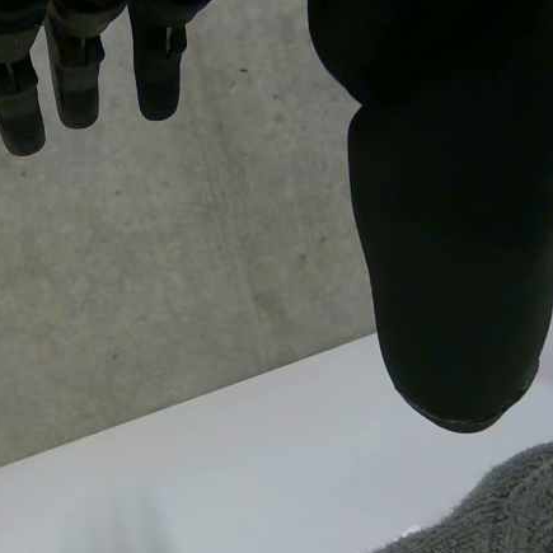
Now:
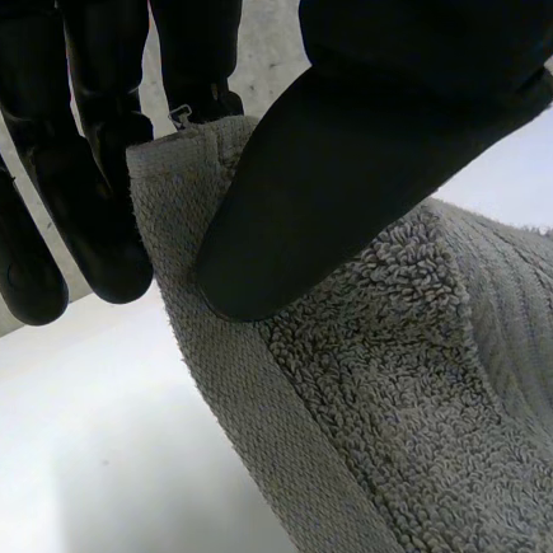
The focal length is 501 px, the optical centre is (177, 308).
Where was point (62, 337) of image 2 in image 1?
[115, 468]
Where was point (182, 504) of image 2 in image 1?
out of view
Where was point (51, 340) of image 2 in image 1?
[105, 467]
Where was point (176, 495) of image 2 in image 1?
out of view
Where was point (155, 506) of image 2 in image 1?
out of view
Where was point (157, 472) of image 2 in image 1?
out of view
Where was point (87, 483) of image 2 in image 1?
out of view
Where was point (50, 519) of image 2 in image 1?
out of view
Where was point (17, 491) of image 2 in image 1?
out of view
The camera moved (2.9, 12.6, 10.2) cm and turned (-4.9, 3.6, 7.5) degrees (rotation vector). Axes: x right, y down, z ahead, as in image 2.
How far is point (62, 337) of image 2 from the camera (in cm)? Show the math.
Same point in image 1: (115, 468)
Lens distortion: small
Without the rotation = (115, 468) rotated by (4.9, -3.6, -7.5) degrees = (103, 432)
Disparity in y = 432 − 337 = 95 px
Pixels from centre = 432 − 308 = 124 px
Depth = (focal length × move down − pixels from centre × move ahead) ÷ disparity = (501 × 12.6 − 124 × 10.2) ÷ 95 = (6312.6 − 1264.8) ÷ 95 = 5047.8 ÷ 95 = 53.1 cm
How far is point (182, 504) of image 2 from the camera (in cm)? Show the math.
Same point in image 1: out of view, so can't triangulate
Depth ≈ 23.8 cm
